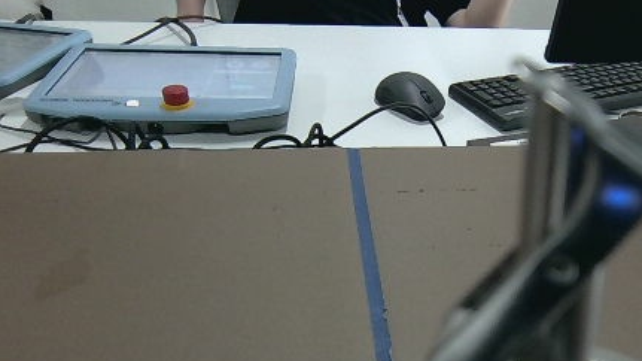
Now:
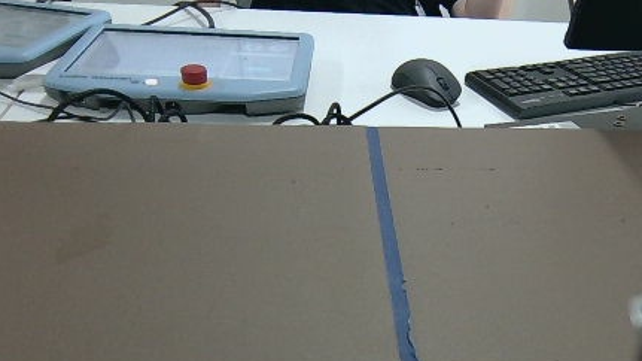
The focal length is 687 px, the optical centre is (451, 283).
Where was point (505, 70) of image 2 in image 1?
[489, 81]
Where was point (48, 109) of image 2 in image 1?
[29, 133]
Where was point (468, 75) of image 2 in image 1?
[451, 87]
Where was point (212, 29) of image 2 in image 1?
[194, 46]
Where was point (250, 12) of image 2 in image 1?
[233, 27]
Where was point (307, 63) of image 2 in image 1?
[290, 80]
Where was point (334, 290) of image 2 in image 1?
[314, 321]
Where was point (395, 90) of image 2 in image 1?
[378, 106]
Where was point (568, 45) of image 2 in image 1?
[547, 59]
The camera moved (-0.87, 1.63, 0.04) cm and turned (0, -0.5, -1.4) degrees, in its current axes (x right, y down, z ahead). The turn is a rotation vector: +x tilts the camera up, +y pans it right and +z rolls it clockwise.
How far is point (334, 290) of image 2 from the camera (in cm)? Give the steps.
In image 1: (314, 321)
Lens distortion: small
Corrected for the turn = (314, 321) rotated by (0, 0.5, 1.4) degrees = (319, 318)
Disparity in y = 318 - 290 = 28 px
Pixels from centre = 318 - 283 = 35 px
Depth = (focal length * move down - pixels from centre * move ahead) / disparity = (687 * 1.63 - 35 * 0.04) / 28 = (1119.81 - 1.4) / 28 = 1118.41 / 28 = 39.9 cm
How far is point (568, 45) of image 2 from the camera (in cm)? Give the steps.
In image 1: (547, 59)
Lens distortion: small
Corrected for the turn = (547, 59) rotated by (0, 0.5, 1.4) degrees = (559, 61)
Disparity in y = 61 - 45 = 16 px
Pixels from centre = 61 - 283 = -222 px
Depth = (focal length * move down - pixels from centre * move ahead) / disparity = (687 * 1.63 - (-222) * 0.04) / 16 = (1119.81 - (-8.88)) / 16 = 1128.69 / 16 = 70.5 cm
